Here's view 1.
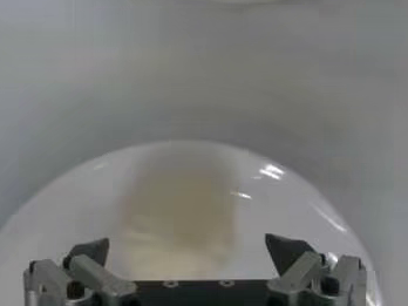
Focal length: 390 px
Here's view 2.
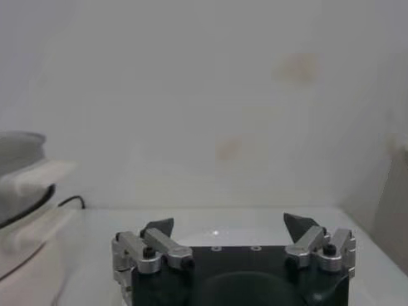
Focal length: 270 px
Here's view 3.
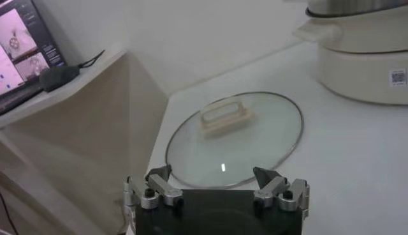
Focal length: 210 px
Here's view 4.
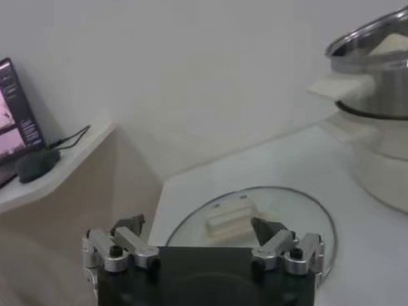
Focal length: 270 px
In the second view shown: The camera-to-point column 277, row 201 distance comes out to 65.8 centimetres.
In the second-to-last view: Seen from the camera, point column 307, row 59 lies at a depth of 54.7 centimetres.
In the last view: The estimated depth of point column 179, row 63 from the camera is 65.8 centimetres.
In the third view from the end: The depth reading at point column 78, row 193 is 66.4 centimetres.
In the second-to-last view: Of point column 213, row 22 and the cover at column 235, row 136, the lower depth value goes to the cover at column 235, row 136.
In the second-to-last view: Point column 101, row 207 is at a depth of 106.0 centimetres.
